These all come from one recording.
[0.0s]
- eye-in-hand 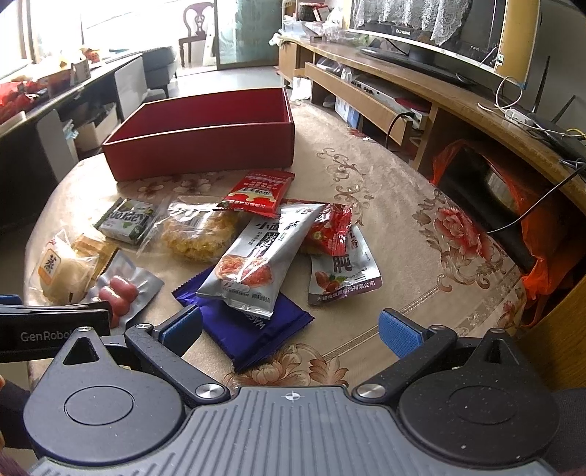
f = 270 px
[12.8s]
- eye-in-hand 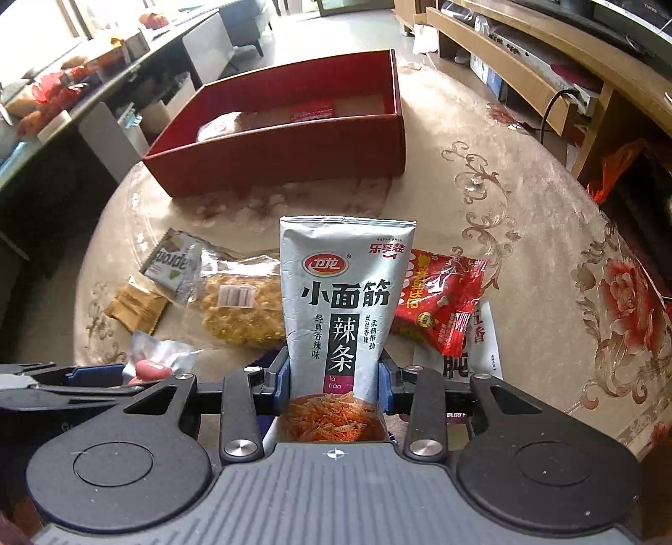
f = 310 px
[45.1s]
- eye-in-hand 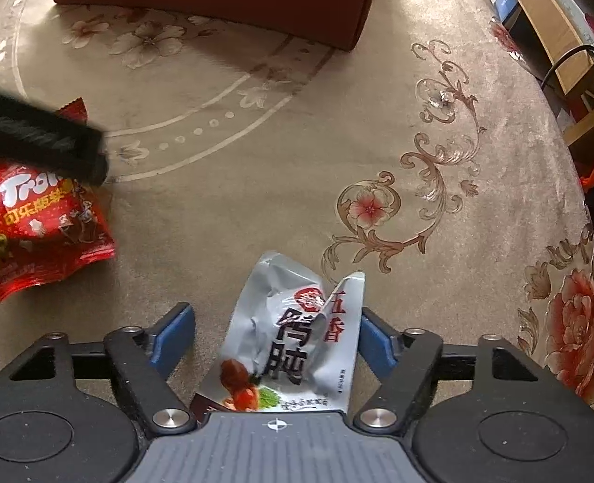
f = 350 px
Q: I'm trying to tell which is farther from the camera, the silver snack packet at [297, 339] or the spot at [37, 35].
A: The spot at [37, 35]
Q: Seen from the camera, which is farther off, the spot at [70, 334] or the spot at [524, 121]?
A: The spot at [524, 121]
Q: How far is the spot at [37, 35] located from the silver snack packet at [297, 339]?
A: Approx. 31.0 centimetres
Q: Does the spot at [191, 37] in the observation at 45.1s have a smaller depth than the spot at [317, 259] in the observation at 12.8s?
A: No
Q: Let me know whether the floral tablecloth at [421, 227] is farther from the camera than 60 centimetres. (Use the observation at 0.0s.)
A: No
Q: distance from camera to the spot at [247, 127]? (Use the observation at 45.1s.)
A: Approx. 18.4 centimetres
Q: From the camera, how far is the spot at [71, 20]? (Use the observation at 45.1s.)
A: Approx. 20.2 centimetres
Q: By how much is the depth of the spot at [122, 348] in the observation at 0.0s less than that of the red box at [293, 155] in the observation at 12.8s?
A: 19.6 centimetres
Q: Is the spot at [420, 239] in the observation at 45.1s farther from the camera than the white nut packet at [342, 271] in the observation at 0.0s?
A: No
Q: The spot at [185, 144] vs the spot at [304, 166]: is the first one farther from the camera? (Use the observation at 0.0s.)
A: No
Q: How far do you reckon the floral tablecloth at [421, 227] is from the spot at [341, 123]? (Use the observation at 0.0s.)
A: Approx. 28.9 centimetres
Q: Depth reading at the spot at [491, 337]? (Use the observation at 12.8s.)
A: Approx. 17.7 centimetres
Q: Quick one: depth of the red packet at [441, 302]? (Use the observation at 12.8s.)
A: Approx. 18.9 centimetres
